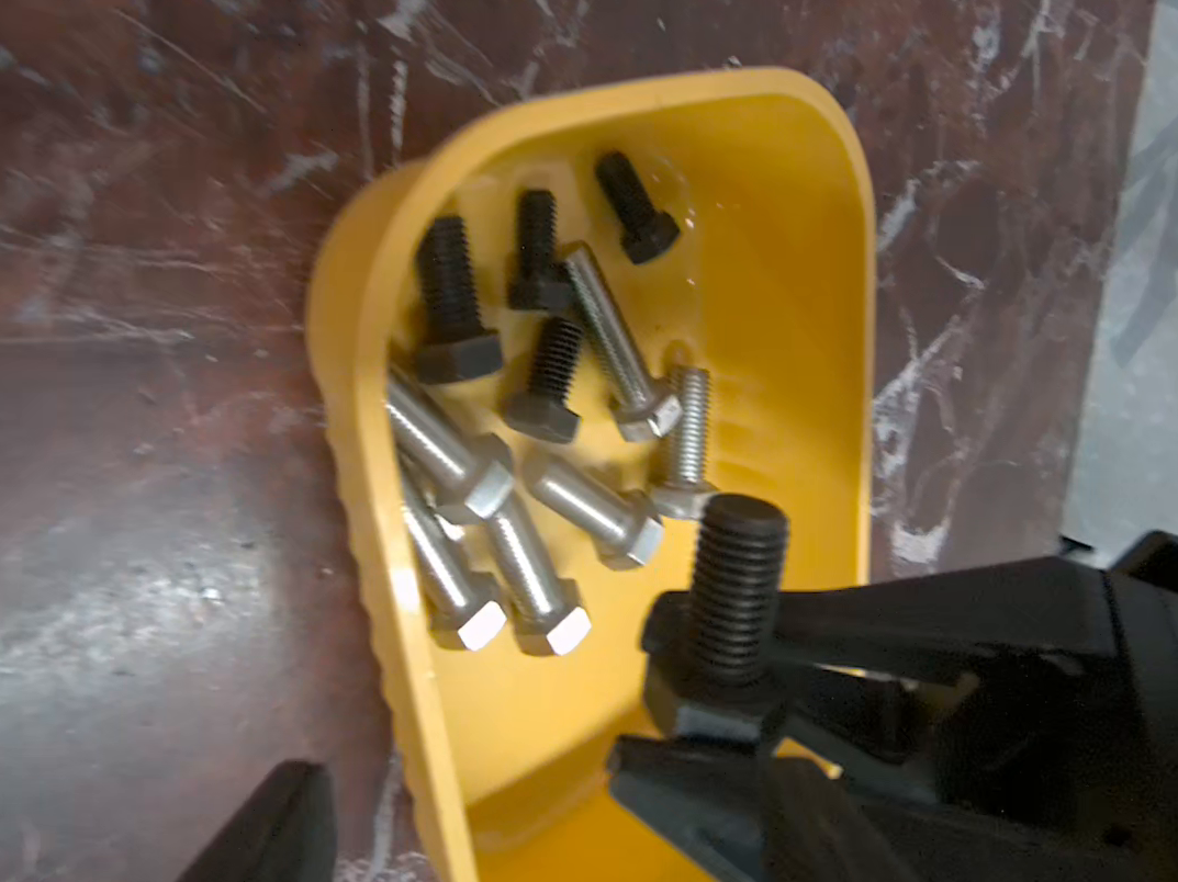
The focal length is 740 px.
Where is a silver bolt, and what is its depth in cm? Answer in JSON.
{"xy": [648, 408], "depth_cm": 24.5}
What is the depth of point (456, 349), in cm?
18.8
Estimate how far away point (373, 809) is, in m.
0.233
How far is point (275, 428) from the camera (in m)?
0.191
